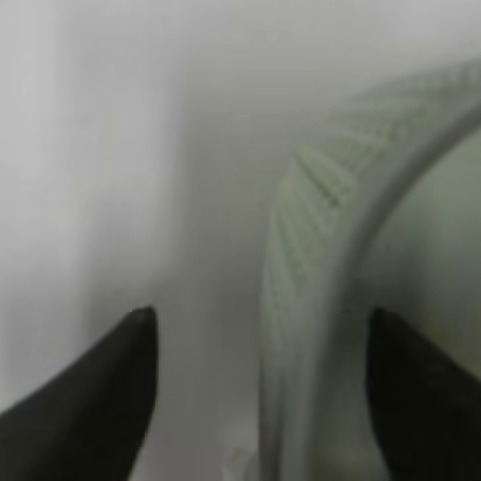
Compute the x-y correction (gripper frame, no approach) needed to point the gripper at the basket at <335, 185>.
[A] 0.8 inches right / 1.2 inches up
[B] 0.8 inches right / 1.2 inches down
A

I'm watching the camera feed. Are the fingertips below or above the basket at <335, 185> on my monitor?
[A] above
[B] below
B

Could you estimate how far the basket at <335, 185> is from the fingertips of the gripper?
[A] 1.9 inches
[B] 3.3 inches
A

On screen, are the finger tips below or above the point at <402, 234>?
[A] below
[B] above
A

